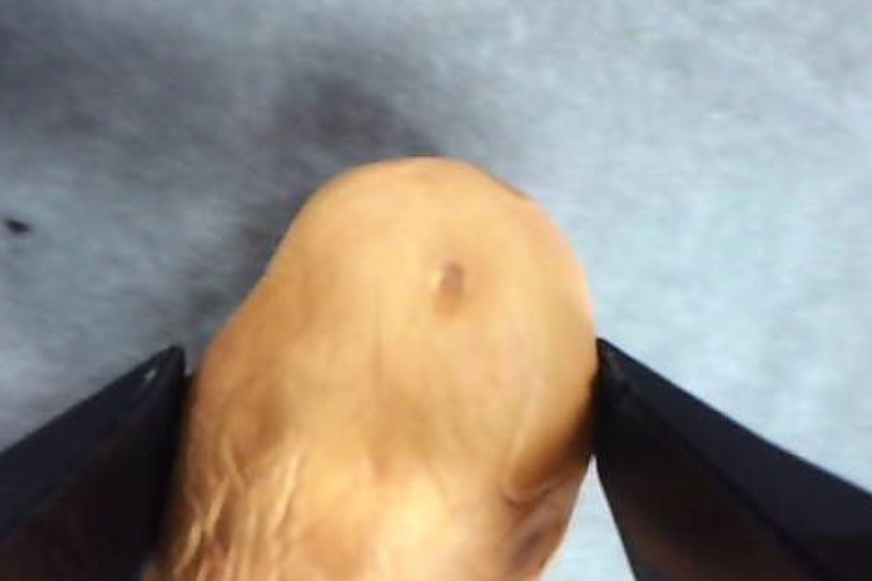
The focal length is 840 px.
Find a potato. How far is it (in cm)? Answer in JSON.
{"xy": [384, 451], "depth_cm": 9.7}
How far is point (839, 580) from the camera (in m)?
0.071
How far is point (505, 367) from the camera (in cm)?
10.1
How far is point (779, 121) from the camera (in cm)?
16.6
